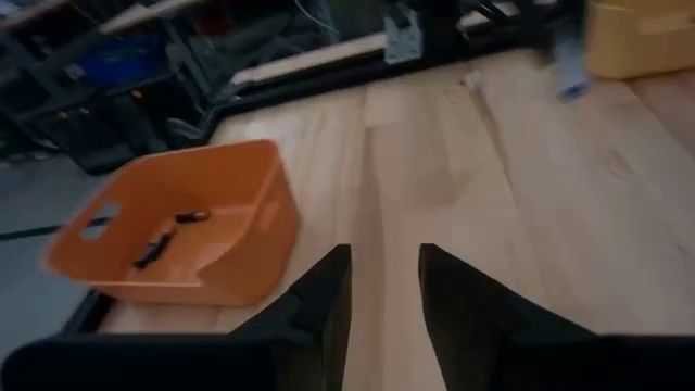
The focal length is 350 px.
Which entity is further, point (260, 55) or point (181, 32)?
point (260, 55)

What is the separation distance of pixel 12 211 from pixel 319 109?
10.639 ft

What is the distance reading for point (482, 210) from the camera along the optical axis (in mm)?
296

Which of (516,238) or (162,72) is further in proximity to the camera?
(162,72)

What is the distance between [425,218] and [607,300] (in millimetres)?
140

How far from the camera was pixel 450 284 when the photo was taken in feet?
0.26

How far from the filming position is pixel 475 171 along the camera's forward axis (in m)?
0.33

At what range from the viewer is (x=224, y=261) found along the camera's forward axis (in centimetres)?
24.7

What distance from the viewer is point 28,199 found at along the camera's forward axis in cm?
267.2

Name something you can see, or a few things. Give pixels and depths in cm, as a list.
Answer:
- orange bin (186, 235): 38.9 cm

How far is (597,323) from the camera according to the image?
0.693 ft

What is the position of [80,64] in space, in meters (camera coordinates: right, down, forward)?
(-2.307, -1.150, 2.980)

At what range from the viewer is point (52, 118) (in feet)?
7.92

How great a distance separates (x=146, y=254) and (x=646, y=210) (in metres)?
0.45

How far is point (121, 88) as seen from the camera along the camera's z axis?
2.22 m

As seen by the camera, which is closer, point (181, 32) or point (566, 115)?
point (566, 115)

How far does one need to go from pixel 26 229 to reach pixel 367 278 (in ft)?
9.87

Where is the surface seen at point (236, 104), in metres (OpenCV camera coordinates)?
(-0.184, -0.152, 0.568)
